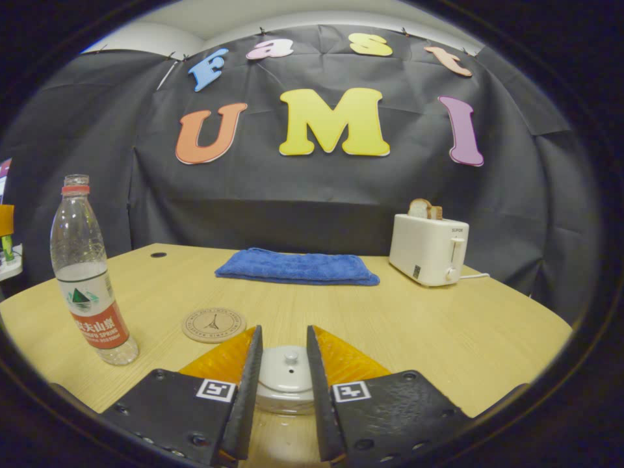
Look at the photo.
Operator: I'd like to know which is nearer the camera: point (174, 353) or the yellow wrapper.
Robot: Yellow wrapper not found
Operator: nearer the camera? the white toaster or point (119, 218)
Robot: The white toaster
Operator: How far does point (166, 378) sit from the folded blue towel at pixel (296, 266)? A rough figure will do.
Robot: 0.45 metres
